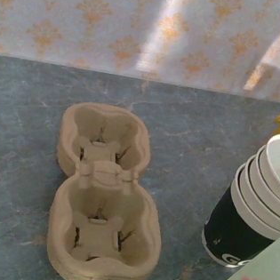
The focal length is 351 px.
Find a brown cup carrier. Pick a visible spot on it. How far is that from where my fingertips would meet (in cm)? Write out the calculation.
Where the fingertips would meet: at (116, 232), depth ≈ 9.4 cm
Brown cup carrier: at (103, 191), depth ≈ 36.5 cm
Forward = object depth − fingertip depth = 36.5 − 9.4 = 27.1 cm
Right of the fingertips ≈ -1.0 cm
Down from the fingertips ≈ 5.8 cm
Total distance = √(forward² + right² + down²) = √(27.1² + (-1.0)² + 5.8²) = 27.7 cm
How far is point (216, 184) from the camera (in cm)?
50.2
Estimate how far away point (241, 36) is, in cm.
63.8
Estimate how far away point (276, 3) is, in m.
0.597
